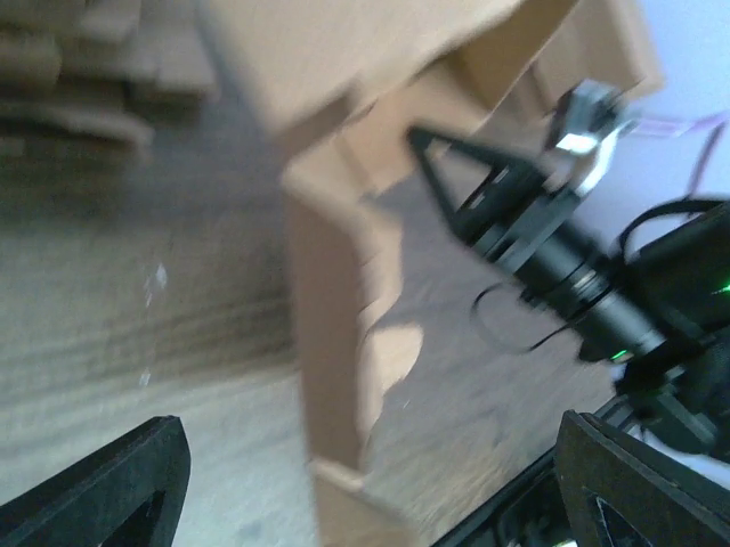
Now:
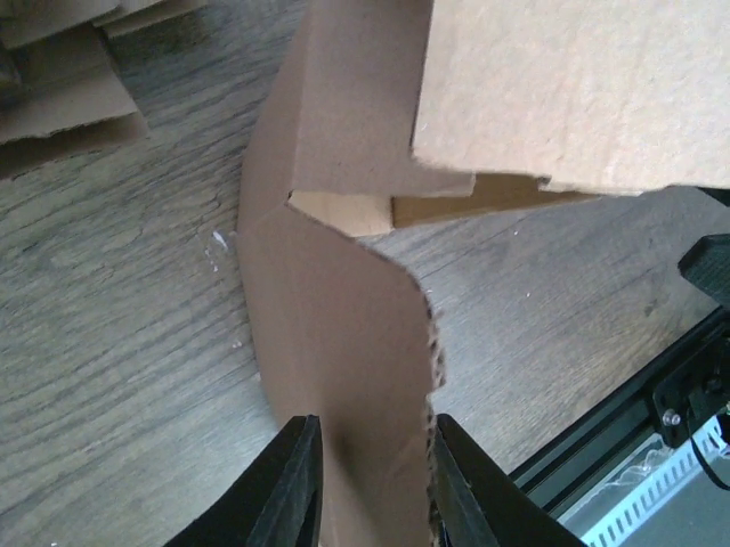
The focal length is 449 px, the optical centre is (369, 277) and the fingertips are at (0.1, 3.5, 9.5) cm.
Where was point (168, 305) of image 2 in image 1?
[90, 320]
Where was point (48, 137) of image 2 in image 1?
[77, 133]
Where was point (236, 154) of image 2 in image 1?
[197, 213]
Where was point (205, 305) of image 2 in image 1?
[126, 331]
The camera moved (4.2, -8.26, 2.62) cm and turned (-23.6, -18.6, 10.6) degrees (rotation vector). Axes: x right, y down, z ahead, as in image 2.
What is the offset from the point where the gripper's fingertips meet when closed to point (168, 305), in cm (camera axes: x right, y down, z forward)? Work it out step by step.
Match in image 1: (90, 320)
Lens distortion: small
Corrected for the turn = (90, 320) rotated by (23.6, 18.6, -10.6) degrees = (254, 170)
Disparity in y = 170 - 305 = -135 px
Pixels from centre = 170 - 277 = -107 px
Depth = (focal length × move down - pixels from centre × move ahead) / disparity = (449 × (-8.26) - (-107) × 2.62) / (-135) = (-3708.74 - (-280.34)) / (-135) = -3428.4 / (-135) = 25.4 cm
Right of the camera = (x - centre x) × depth / focal length = (168 - 369) × 25.4 / 449 = -11.4 cm
Down from the camera = (y - centre y) × depth / focal length = (305 - 277) × 25.4 / 449 = 1.6 cm
From the fingertips = (right, down, depth) - fingertips = (-11.4, 1.6, 25.4) - (0.1, 3.5, 9.5) = (-11.5, -1.9, 15.9) cm
Would closing now pinch that exact spot? no
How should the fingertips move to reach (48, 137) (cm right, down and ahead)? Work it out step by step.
Match in image 1: (77, 133)
Lens distortion: small
Corrected for the turn = (77, 133) rotated by (23.6, 18.6, -10.6) degrees = (179, -17)
Disparity in y = -17 - 137 = -154 px
Pixels from centre = -17 - 277 = -294 px
Depth = (focal length × move down - pixels from centre × move ahead) / disparity = (449 × (-8.26) - (-294) × 2.62) / (-154) = (-3708.74 - (-770.28)) / (-154) = -2938.46 / (-154) = 19.1 cm
Right of the camera ≈ -13.9 cm
Down from the camera ≈ -6.1 cm
From the fingertips = (right, down, depth) - fingertips = (-13.9, -6.1, 19.1) - (0.1, 3.5, 9.5) = (-14.0, -9.6, 9.6) cm
Would closing now pinch that exact spot? no
